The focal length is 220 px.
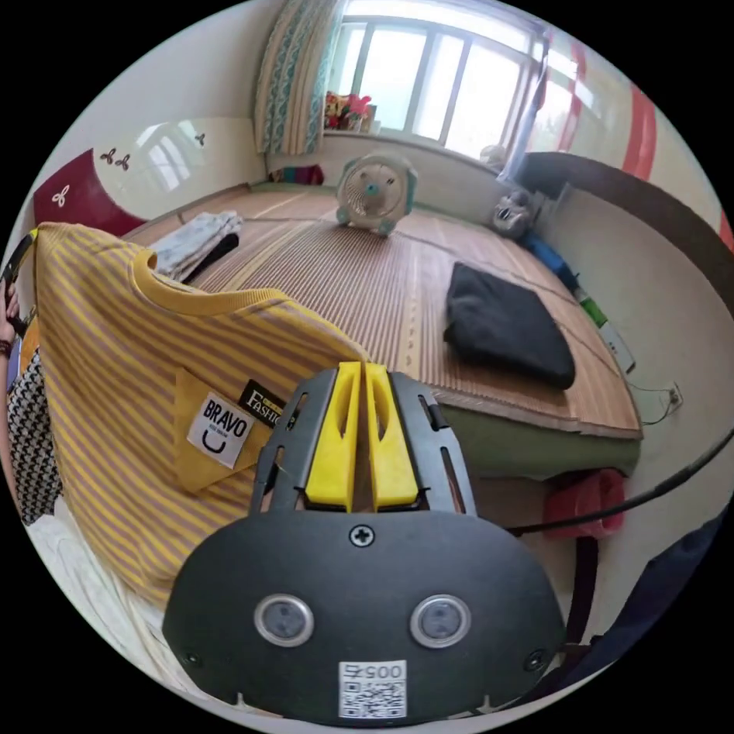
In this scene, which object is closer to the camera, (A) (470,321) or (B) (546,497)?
(A) (470,321)

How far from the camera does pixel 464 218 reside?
1471mm

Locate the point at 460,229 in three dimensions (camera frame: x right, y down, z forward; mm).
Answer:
(588, -877, 1154)

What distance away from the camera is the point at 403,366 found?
1.339 ft

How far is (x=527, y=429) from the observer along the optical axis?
0.365 m

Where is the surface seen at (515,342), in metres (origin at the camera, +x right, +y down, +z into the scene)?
(0.340, -0.059, 0.429)

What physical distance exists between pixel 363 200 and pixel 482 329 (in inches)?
28.64

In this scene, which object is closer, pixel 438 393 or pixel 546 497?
pixel 438 393

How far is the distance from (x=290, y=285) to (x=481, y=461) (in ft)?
1.988

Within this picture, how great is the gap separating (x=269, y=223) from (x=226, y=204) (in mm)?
747

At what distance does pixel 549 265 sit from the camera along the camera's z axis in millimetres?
1089

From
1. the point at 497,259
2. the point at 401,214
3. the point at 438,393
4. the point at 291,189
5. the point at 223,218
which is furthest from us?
the point at 291,189

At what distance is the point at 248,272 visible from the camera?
529 millimetres

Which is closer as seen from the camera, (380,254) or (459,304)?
(459,304)

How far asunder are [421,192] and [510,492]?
2.220 meters

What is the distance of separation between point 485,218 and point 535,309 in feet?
5.298

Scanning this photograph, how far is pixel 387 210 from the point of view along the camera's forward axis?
746mm

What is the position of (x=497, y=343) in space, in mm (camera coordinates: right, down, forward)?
(275, -51, 409)

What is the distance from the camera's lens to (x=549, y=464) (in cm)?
38.2

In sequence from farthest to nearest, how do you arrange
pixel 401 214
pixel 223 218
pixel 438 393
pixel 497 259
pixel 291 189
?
pixel 291 189 → pixel 497 259 → pixel 401 214 → pixel 223 218 → pixel 438 393

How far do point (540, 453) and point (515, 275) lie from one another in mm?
832

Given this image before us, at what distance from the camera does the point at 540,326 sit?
0.477m

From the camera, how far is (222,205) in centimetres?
103.0
